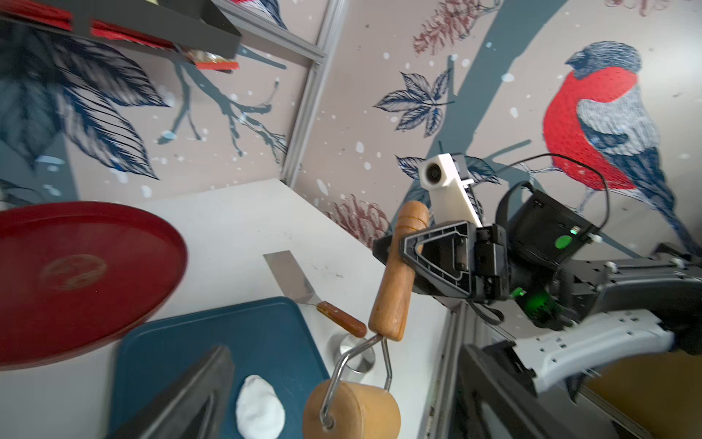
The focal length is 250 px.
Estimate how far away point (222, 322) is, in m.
0.420
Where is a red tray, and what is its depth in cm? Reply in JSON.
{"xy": [93, 261], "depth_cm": 41.4}
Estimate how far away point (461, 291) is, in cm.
21.8
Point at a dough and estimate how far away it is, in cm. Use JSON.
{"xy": [259, 407], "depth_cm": 33.1}
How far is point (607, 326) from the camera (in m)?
0.381
